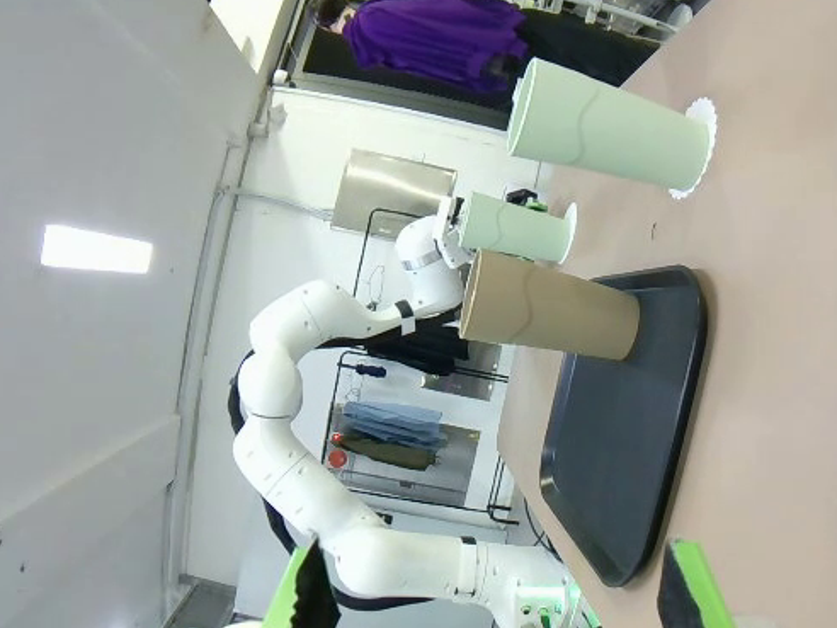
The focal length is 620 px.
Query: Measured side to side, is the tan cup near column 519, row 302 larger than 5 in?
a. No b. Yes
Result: a
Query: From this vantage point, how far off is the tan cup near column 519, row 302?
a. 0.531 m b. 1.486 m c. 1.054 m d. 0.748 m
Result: a
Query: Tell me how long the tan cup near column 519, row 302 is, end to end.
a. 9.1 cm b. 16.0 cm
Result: b
